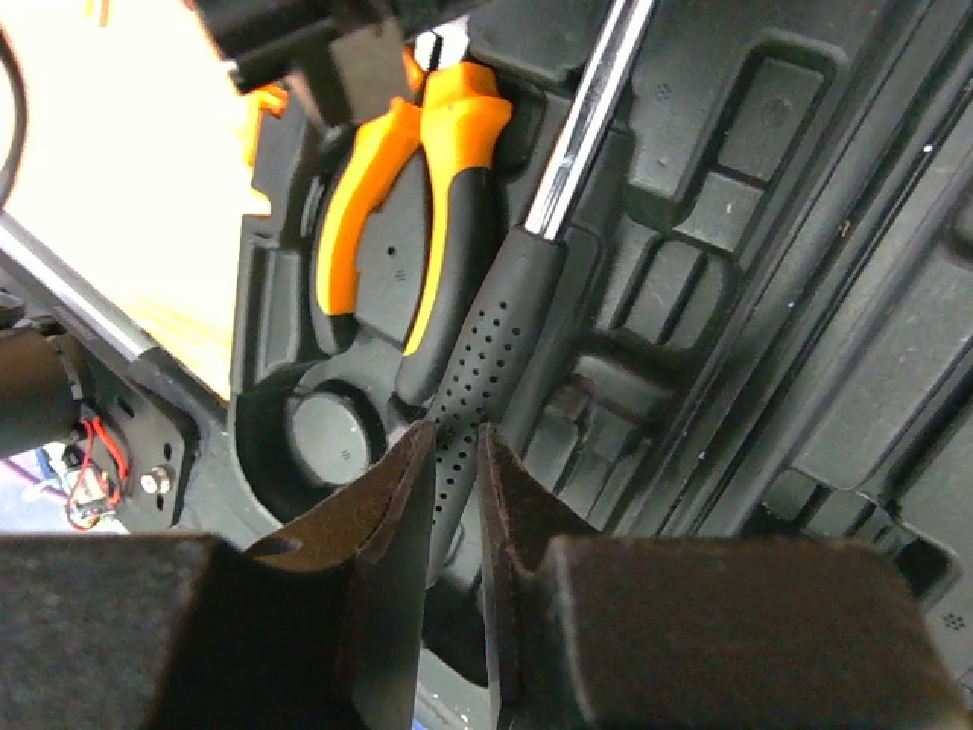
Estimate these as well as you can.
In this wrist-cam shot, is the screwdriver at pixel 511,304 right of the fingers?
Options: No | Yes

Yes

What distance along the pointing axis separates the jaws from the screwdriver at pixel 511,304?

1.6 centimetres

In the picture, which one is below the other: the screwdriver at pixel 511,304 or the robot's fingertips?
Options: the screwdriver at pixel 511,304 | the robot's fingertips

the robot's fingertips

